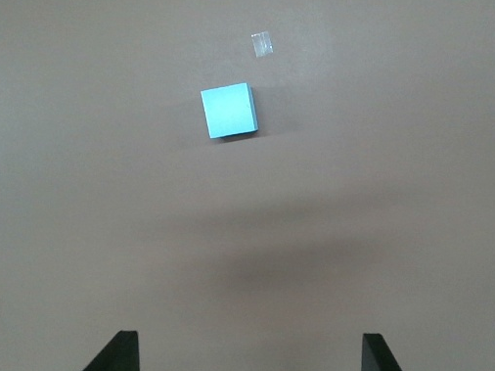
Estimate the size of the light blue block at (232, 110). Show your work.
Real size: about 6.5 cm
Endpoints: (206, 115), (254, 106)
Apparent size = sqrt((254 - 206)^2 + (115 - 106)^2) = 49 px
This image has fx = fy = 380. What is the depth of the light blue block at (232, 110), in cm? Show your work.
Distance from the camera = focal length * real size / apparent size = 380 * 6.5 / 49 = 50.4 cm
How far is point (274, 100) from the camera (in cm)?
53.8
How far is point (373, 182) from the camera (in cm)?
56.1
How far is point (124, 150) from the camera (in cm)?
55.8
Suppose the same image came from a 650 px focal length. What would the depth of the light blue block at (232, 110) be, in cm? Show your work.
Distance from the camera = focal length * real size / apparent size = 650 * 6.5 / 49 = 86.2 cm
